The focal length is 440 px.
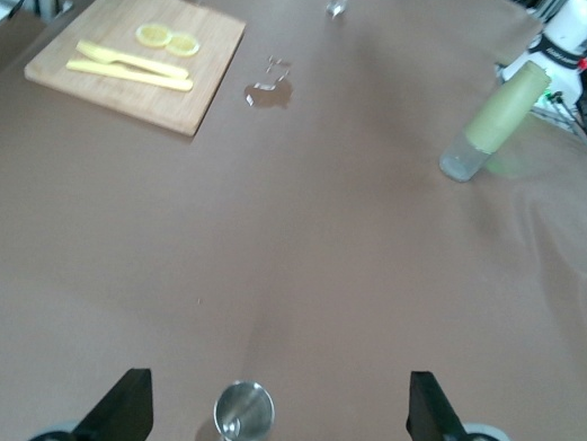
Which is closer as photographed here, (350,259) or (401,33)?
(350,259)

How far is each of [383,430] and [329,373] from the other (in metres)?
0.09

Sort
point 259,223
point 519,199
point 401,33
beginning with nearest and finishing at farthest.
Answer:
point 259,223 → point 519,199 → point 401,33

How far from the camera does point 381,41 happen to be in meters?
1.04

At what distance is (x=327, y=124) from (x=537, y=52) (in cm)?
64.9

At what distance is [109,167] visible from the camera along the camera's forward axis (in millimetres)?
578

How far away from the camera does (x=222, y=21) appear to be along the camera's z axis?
823 millimetres

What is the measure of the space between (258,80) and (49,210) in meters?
0.42

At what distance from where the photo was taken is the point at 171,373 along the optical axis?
456 mm

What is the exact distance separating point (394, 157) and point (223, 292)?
16.70 inches

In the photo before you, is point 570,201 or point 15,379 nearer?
point 15,379

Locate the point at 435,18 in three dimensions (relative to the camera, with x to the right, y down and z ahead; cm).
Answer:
(41.2, -58.5, 123.5)

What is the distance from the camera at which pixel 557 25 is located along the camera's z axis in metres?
0.98

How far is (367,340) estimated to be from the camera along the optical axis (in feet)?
1.81

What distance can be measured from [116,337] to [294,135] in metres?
0.42

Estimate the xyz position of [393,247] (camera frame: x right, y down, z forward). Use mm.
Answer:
(152, 41, 658)

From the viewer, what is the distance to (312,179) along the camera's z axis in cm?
68.5

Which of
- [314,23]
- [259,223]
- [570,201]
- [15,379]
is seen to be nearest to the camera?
[15,379]

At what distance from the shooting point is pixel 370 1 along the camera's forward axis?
1.15 meters

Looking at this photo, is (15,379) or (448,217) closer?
(15,379)

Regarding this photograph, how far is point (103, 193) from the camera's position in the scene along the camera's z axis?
1.813ft

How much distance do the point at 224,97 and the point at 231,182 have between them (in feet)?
0.60

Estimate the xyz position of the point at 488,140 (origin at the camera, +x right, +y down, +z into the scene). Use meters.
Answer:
(0.335, -0.137, 0.733)
